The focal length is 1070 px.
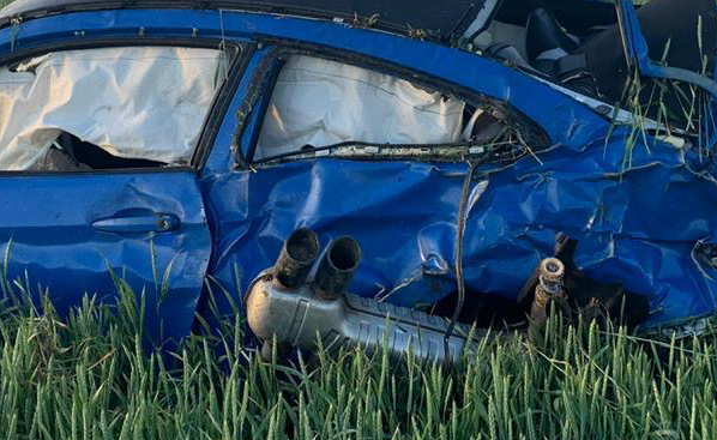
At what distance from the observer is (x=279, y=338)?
2989mm

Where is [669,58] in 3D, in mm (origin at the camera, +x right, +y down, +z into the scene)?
(1028, -536, 3528)

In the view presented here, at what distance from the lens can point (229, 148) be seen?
321 cm

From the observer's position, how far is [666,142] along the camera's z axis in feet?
9.94

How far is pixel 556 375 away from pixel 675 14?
4.38 ft

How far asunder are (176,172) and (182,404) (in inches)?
31.1

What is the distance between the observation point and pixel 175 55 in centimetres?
330

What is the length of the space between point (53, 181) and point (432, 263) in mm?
1211

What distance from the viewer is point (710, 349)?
3.09 m

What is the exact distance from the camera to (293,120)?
3272 mm

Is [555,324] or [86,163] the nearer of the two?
[555,324]

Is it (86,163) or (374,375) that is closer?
(374,375)

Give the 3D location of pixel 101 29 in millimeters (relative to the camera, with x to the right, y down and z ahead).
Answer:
(-795, -590, 3271)

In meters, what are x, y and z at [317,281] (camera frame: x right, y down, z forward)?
(-0.11, 0.17, 2.92)

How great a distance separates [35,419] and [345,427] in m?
0.78

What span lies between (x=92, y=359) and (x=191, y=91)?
0.87 meters

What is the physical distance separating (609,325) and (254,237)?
1069 mm

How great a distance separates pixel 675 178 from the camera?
302 centimetres

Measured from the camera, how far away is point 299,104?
3.26 metres

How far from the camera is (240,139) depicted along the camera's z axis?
126 inches
